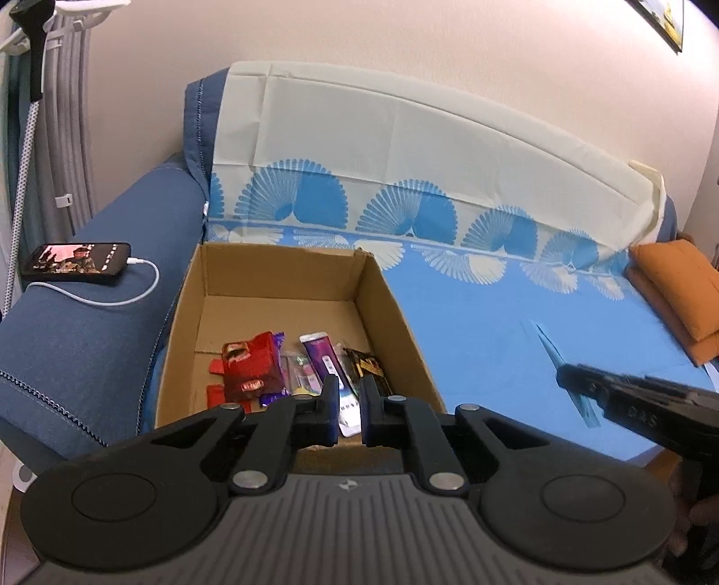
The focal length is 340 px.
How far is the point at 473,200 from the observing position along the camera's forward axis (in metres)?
0.82

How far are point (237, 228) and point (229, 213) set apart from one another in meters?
0.04

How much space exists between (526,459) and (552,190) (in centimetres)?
102.1

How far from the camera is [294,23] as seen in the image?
644 mm

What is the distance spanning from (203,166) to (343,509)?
773 mm

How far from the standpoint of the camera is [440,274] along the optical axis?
77.6cm

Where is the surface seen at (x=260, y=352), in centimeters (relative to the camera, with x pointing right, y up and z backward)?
(-11.9, -6.8, -42.5)

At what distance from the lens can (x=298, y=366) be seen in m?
0.45

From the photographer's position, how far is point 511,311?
0.71 m

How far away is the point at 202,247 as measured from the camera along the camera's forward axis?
476 millimetres

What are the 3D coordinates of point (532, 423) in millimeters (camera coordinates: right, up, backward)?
(297, -201, -462)

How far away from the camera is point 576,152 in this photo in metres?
0.78

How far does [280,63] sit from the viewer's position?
609 millimetres

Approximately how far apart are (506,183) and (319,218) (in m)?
0.52

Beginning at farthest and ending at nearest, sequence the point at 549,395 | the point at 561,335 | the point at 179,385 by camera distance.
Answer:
the point at 561,335 > the point at 549,395 > the point at 179,385

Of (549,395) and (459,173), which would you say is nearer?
(549,395)

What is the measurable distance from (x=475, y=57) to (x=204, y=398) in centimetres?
104.5

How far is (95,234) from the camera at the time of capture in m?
0.39

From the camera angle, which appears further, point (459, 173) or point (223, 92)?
point (459, 173)

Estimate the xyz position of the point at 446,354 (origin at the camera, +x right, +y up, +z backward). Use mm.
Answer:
(169, -96, -568)

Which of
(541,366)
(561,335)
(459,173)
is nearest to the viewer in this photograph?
(541,366)

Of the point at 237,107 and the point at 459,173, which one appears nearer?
the point at 237,107

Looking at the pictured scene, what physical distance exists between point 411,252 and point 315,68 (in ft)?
1.67
